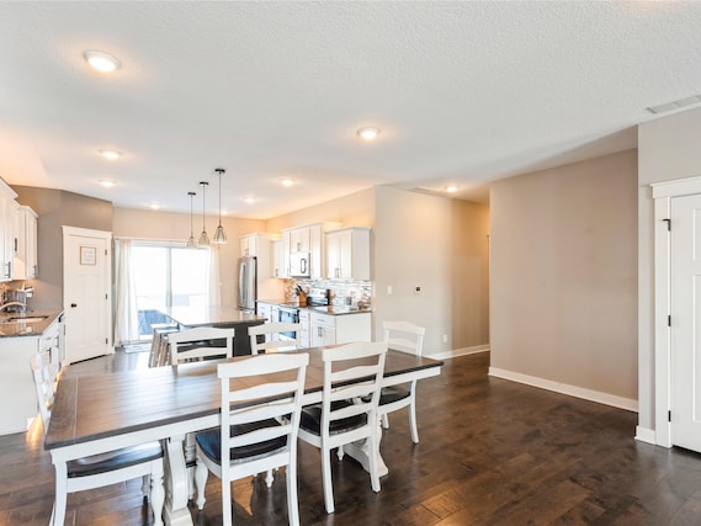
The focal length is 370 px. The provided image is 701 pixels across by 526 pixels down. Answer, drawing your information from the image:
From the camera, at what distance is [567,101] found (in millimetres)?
2760

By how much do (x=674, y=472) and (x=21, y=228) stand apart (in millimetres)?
6940

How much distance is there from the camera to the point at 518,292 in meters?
4.93

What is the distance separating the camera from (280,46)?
2.05m

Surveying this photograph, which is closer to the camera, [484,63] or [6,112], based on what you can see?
[484,63]

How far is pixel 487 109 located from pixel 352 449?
274 cm

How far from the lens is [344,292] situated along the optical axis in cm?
608

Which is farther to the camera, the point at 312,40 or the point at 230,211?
the point at 230,211

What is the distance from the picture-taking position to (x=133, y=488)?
7.92ft

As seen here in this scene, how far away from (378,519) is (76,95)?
3.34 meters

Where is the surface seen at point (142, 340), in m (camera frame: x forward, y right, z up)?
(7.27, -4.08, -1.52)

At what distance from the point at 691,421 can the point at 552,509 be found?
5.30 feet

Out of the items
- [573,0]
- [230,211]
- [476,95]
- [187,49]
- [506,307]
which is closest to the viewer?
[573,0]

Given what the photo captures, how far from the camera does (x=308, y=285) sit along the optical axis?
279 inches

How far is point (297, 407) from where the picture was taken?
2.04 meters

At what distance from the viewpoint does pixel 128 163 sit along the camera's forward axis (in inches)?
166

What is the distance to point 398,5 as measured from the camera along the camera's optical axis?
1.75 metres

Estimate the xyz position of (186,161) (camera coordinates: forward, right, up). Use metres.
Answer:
(4.18, -1.84, 1.14)

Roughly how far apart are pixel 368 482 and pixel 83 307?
5.72 m

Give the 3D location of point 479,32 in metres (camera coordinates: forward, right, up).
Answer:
(1.95, 0.67, 1.20)

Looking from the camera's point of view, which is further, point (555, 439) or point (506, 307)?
point (506, 307)

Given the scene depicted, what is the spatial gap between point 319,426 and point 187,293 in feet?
21.4

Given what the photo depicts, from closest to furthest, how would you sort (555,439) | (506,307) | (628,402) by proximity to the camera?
(555,439)
(628,402)
(506,307)
